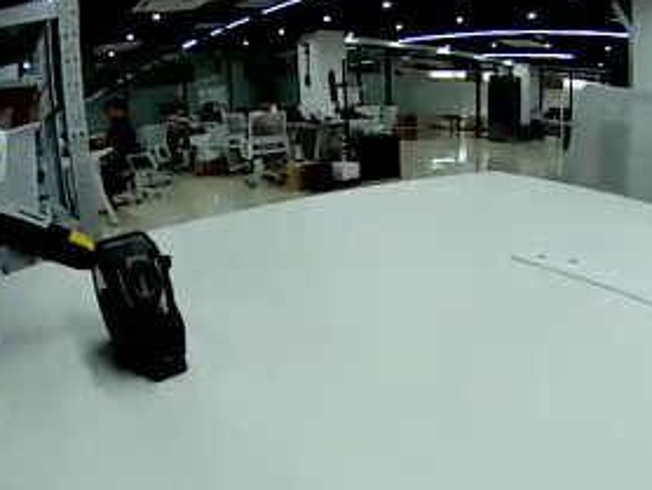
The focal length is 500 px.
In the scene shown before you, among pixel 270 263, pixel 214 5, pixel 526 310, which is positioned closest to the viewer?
pixel 526 310

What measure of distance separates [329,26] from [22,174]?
18.082 ft

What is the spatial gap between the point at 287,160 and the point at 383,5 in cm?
252.3

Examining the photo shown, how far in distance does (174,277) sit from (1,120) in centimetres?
103.4

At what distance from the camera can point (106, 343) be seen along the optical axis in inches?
14.35

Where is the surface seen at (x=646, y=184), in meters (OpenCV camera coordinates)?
(0.724, -0.175, 0.967)

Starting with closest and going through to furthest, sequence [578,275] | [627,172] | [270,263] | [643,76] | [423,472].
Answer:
1. [423,472]
2. [578,275]
3. [270,263]
4. [627,172]
5. [643,76]

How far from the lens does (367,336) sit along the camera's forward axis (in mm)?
352

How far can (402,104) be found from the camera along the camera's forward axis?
598.2cm

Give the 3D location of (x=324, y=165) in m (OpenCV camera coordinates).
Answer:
(-0.013, -0.803, 4.935)

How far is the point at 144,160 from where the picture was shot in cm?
540.5

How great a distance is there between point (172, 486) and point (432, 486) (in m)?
0.124

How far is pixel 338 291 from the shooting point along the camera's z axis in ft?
1.437

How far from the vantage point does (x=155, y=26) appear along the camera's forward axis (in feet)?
18.750

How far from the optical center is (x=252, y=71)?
239.97 inches

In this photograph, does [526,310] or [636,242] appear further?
[636,242]

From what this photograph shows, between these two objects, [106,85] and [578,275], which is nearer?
[578,275]

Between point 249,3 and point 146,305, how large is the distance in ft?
19.956

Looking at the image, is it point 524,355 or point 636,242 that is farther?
point 636,242

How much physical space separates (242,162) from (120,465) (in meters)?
5.615

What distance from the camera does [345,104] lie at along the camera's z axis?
545.3 centimetres

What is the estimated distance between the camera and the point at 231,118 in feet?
18.252

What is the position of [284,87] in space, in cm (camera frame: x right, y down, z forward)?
(-51.7, -203.0, 613.8)
